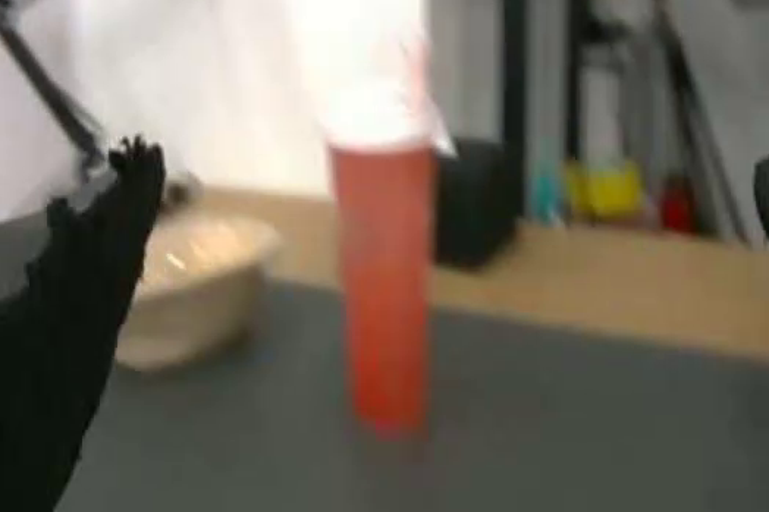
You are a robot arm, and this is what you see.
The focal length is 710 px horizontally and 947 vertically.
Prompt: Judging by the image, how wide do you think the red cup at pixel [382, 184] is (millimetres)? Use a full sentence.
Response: Width-wise, the red cup at pixel [382, 184] comes in at 62 mm.

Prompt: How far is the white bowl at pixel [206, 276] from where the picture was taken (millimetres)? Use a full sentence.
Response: The estimated depth of the white bowl at pixel [206, 276] from the camera is 616 mm.

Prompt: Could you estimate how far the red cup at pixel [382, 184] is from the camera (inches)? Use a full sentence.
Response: The z-distance from the camera to the red cup at pixel [382, 184] is 19.5 in.

